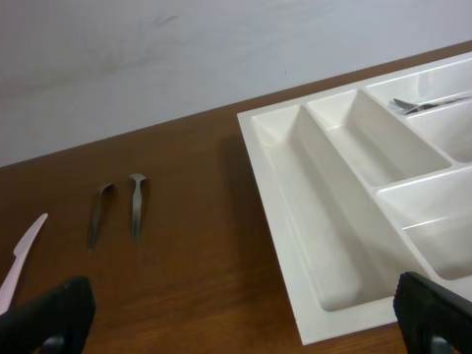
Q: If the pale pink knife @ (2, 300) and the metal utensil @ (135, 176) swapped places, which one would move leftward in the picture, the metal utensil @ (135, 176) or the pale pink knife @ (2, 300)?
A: The metal utensil
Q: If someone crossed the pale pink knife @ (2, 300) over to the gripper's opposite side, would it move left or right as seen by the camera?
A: Right
